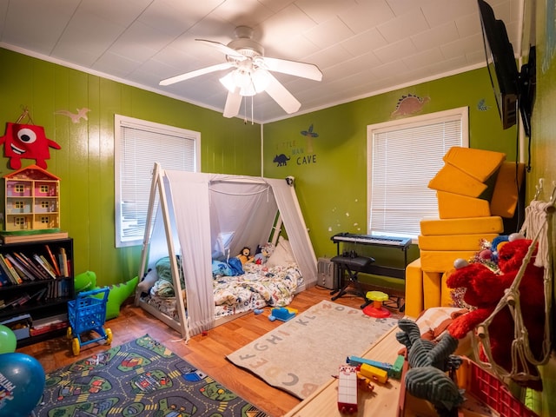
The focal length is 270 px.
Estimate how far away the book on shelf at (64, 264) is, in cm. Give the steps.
Edges: (61, 247), (66, 277)
Actual span ≈ 27.6 cm
Span in the image = √((66 - 61)² + (277 - 247)²) = 30 px
Distance = focal length × actual span / span in the image = 270 × 27.6 / 30 = 248.4 cm
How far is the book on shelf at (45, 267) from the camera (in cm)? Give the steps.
Edges: (33, 254), (55, 277)
Actual span ≈ 28.4 cm
Span in the image = √((55 - 33)² + (277 - 254)²) = 32 px
Distance = focal length × actual span / span in the image = 270 × 28.4 / 32 = 239.6 cm
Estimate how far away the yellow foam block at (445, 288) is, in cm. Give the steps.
Edges: (446, 271), (446, 306)
Actual span ≈ 25.1 cm
Span in the image = 306 - 271 = 35 px
Distance = focal length × actual span / span in the image = 270 × 25.1 / 35 = 193.6 cm
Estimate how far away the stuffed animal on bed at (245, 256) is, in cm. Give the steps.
Edges: (244, 246), (251, 262)
Actual span ≈ 25.8 cm
Span in the image = √((251 - 244)² + (262 - 246)²) = 17 px
Distance = focal length × actual span / span in the image = 270 × 25.8 / 17 = 409.8 cm
